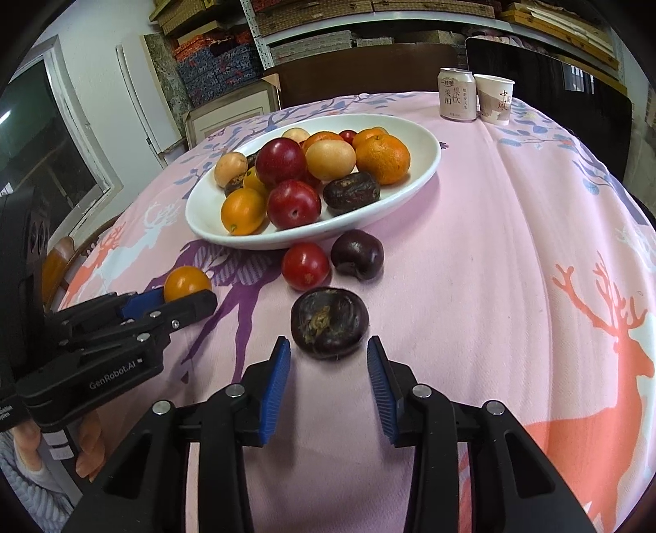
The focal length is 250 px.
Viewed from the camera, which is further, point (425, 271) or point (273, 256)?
point (273, 256)

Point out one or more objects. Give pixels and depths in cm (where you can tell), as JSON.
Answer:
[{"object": "dark wrinkled fruit", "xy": [330, 322], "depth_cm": 11.8}, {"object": "dark plum", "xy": [357, 254], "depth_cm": 14.5}, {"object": "red fruit", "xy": [306, 265], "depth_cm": 14.6}, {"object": "plate", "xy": [427, 164]}]

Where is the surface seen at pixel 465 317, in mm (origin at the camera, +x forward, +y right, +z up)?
(124, 75, -20)

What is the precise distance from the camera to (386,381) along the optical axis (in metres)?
0.083

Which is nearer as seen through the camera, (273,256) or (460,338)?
(460,338)

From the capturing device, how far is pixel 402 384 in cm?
8.1

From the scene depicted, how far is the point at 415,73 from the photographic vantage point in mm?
756

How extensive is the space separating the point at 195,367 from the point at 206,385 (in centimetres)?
1.8

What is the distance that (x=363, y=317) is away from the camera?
0.124 meters

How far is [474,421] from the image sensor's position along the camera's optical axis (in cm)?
6.3

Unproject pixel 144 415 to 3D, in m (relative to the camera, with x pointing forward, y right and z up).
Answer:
(0.055, -0.058, -0.043)

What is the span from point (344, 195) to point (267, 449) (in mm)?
164

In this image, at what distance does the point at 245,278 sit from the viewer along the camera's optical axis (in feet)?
0.604

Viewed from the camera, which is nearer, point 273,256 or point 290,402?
point 290,402

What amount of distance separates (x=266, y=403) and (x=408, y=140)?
0.871 feet

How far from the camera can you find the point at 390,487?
8.0 centimetres

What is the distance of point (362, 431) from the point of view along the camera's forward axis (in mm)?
102

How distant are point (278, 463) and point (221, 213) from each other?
0.580 ft
